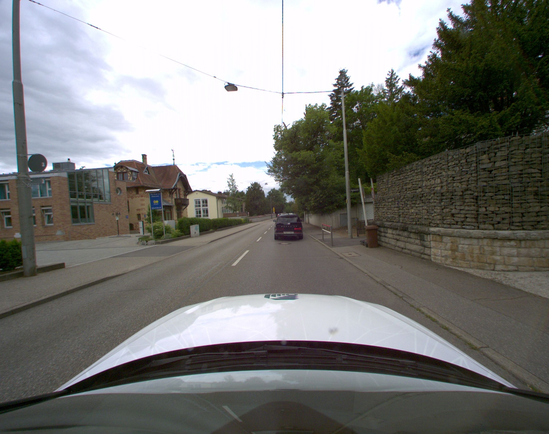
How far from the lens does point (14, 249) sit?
6.63m

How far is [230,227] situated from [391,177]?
27.4 m

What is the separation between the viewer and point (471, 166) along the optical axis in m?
4.91

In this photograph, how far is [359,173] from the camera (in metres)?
26.2

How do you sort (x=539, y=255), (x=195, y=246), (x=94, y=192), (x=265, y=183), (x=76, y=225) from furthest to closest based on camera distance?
(x=265, y=183) → (x=94, y=192) → (x=76, y=225) → (x=195, y=246) → (x=539, y=255)

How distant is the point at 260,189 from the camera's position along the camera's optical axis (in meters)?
76.0

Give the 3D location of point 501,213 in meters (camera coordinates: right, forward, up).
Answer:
(4.94, 4.55, 0.04)

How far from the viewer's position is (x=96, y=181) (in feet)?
69.6

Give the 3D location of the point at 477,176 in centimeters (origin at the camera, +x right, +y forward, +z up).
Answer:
(470, 485, 92)

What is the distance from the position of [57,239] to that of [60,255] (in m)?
9.15

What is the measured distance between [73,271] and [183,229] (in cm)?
1100

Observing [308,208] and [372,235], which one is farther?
[308,208]

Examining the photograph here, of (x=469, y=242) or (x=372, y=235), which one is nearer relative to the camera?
(x=469, y=242)

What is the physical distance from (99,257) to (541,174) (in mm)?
15852

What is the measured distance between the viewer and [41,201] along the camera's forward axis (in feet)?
58.3

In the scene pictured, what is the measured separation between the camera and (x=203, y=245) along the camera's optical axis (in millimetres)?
13570

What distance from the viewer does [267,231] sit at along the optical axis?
21556 millimetres

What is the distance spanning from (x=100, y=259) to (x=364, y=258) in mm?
11646

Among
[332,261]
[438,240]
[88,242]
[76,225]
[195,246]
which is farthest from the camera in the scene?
[76,225]

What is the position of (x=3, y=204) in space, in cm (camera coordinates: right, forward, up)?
(-2388, 1787, 97)

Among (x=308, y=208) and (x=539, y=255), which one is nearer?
(x=539, y=255)

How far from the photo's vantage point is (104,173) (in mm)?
22549

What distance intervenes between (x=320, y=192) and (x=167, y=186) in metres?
24.8
